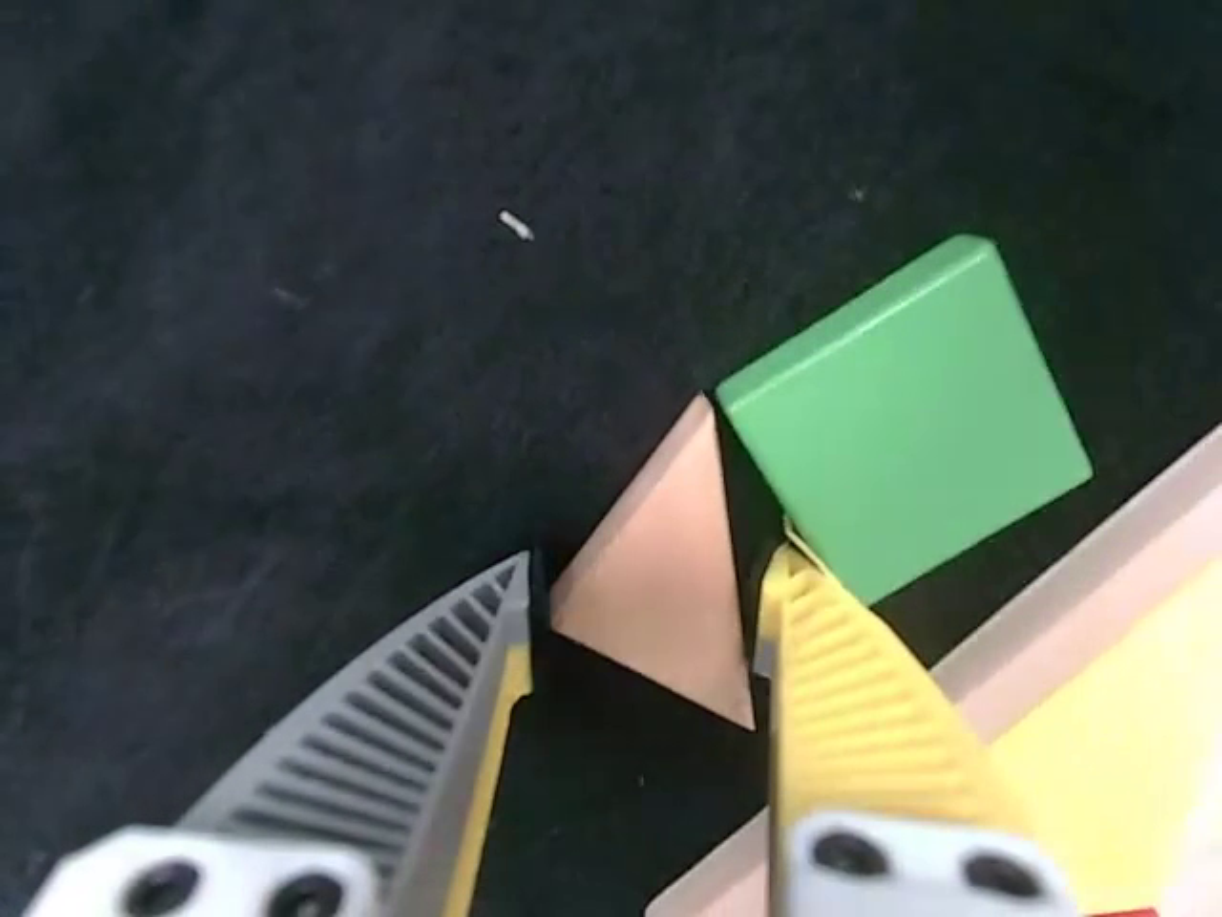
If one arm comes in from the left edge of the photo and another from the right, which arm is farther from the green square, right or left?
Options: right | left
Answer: left
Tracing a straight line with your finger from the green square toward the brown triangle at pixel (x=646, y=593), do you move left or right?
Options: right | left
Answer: left
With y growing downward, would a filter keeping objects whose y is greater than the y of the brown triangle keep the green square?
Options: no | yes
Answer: no
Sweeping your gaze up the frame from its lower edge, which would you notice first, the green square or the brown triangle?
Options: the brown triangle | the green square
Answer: the brown triangle
